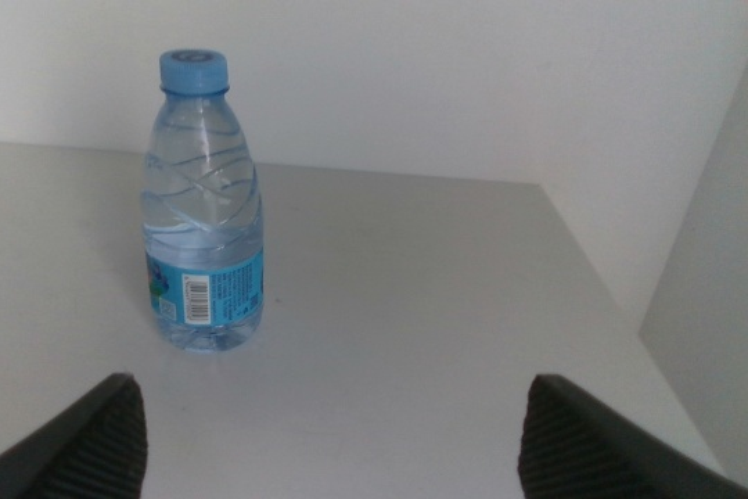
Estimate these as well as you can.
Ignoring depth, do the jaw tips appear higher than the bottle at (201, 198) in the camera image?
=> No.
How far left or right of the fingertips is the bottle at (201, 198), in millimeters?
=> Close to 59 millimeters to the left.
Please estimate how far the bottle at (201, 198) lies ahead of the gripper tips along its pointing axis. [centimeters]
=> The bottle at (201, 198): 21.0 centimeters.
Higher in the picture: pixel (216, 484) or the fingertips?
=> In the picture, the fingertips appear higher than pixel (216, 484).
